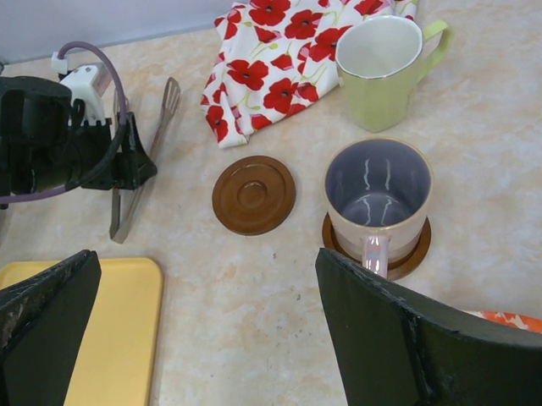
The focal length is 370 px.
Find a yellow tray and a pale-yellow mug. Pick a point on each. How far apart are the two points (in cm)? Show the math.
Yellow tray: pixel (110, 381), depth ≈ 44.9 cm
Pale-yellow mug: pixel (377, 106), depth ≈ 39.5 cm
Difference across the image ≈ 44.5 cm
Depth difference = 44.9 - 39.5 = 5.4 cm
Distance = sqrt(difference across the image^2 + depth difference^2) = sqrt(44.5^2 + 5.4^2) = 44.8 cm
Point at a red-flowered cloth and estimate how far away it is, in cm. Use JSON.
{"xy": [273, 75], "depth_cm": 53.2}
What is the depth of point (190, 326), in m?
0.443
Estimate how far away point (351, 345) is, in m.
0.114
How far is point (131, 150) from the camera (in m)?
0.464
